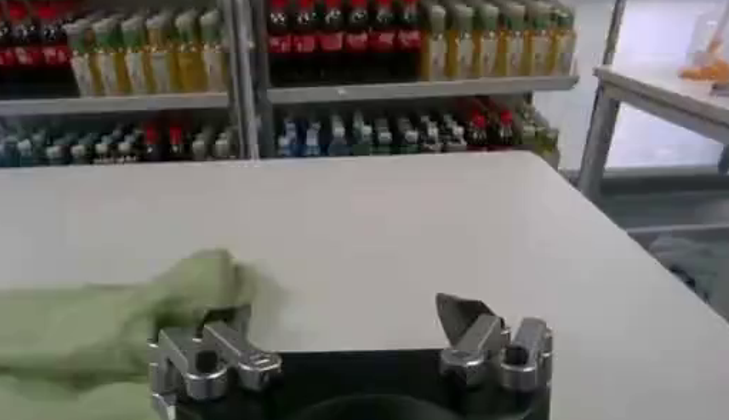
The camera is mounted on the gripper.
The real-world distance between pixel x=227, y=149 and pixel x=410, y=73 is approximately 58cm.
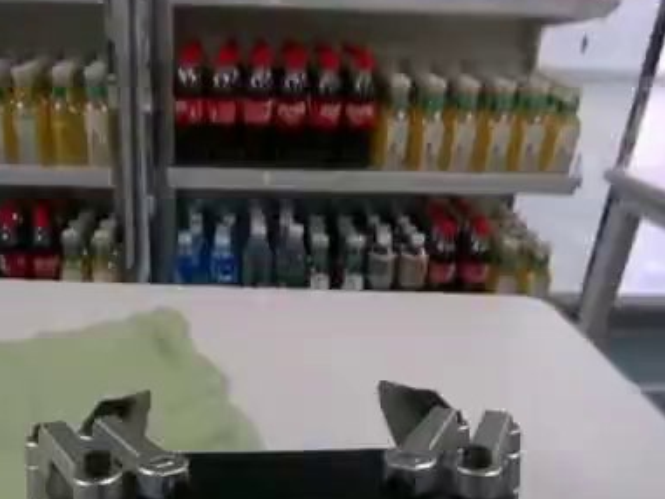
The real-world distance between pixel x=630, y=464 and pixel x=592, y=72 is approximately 166cm.
